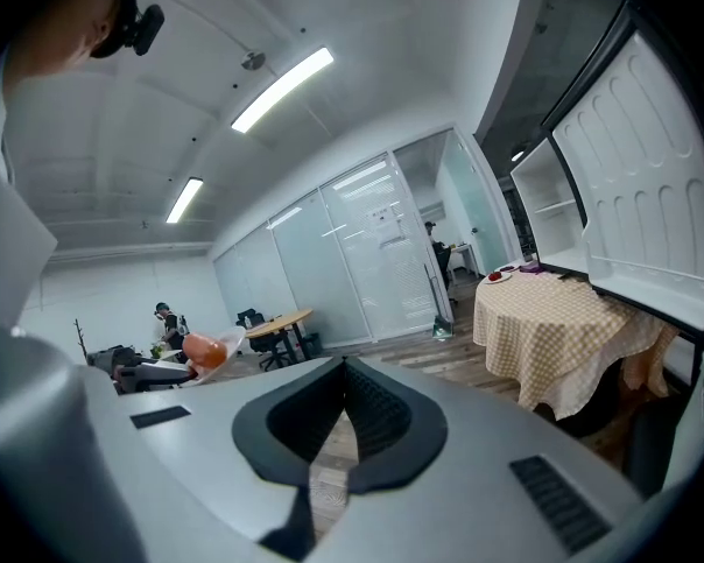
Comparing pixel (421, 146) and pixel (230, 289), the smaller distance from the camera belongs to pixel (421, 146).
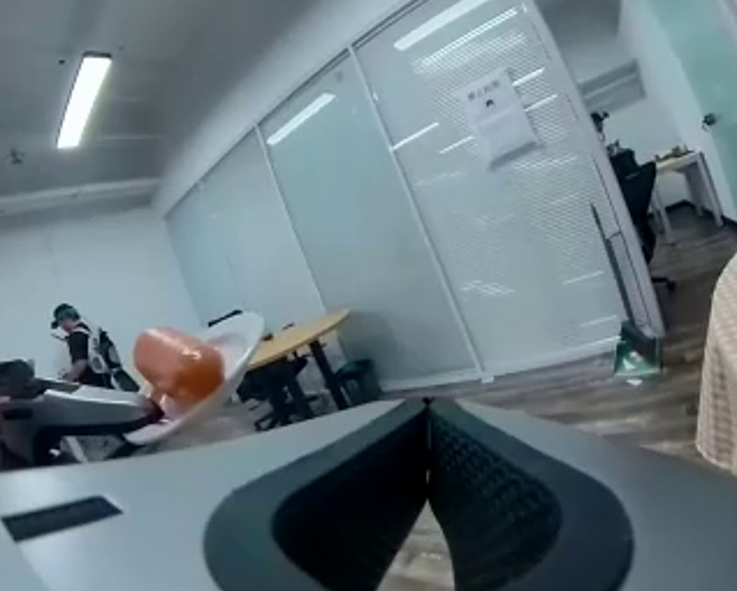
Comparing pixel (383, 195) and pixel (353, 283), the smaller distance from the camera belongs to pixel (383, 195).
